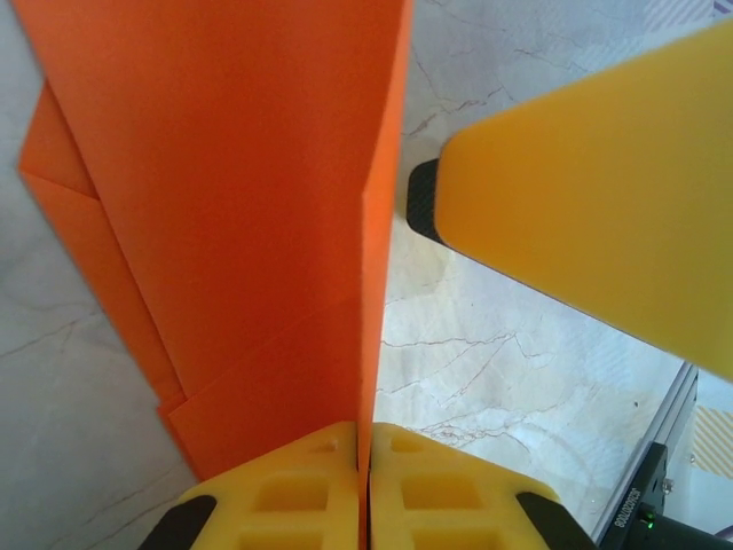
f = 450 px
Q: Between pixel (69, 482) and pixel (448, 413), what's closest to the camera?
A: Pixel (69, 482)
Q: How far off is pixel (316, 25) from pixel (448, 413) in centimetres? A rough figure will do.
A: Around 11 cm
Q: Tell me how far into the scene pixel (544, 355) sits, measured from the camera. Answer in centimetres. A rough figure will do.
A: Around 19 cm
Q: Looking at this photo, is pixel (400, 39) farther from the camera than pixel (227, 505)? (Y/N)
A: Y
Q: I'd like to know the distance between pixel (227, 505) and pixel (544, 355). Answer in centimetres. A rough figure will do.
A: Around 16 cm
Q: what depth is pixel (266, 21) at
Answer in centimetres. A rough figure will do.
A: Around 8 cm
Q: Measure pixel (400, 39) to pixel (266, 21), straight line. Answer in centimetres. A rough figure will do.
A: Around 4 cm
